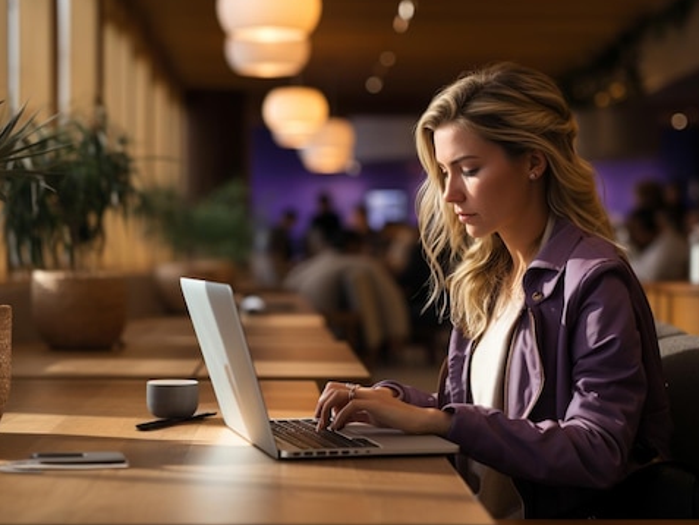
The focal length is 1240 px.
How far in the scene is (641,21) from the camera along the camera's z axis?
10.9m

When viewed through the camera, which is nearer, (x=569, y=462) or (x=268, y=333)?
(x=569, y=462)

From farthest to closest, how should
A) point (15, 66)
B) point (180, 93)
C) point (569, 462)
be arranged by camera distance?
1. point (180, 93)
2. point (15, 66)
3. point (569, 462)

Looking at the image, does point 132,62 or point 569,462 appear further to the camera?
point 132,62

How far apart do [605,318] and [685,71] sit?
1005 cm

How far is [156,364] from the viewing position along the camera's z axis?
10.1 feet

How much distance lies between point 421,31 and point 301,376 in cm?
889

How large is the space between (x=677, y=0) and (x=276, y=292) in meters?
4.28

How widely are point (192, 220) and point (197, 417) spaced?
22.0 feet

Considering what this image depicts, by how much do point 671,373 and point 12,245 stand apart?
228 centimetres

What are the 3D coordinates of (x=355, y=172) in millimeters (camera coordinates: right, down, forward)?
(104, -1608, 22111)

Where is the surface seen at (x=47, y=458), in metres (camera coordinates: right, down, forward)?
(-0.40, 0.26, 1.63)

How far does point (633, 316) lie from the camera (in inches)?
73.6

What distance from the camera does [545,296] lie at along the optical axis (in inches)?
77.6

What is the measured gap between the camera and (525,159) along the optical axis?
2.08 m

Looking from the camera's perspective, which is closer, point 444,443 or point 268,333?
point 444,443

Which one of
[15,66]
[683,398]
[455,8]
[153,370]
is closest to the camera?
[683,398]

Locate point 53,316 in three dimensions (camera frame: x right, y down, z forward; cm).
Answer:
(-82, 15, 343)

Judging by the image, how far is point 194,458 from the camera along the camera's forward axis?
5.60 feet

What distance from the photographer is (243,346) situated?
1.64 meters

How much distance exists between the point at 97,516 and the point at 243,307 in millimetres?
4193

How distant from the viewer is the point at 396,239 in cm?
1523

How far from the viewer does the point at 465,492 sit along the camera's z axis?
1.47m
